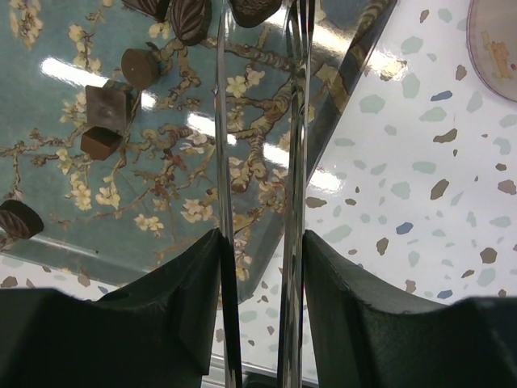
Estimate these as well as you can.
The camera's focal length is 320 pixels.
Seen from the wrist camera, if a straight sideways move brings the gripper against the embossed silver tin lid, which side of the embossed silver tin lid, left or right, stays untouched?
right
If the hand sits mid-frame, which side of it, right or left, has more room to spare because of the embossed silver tin lid?
left
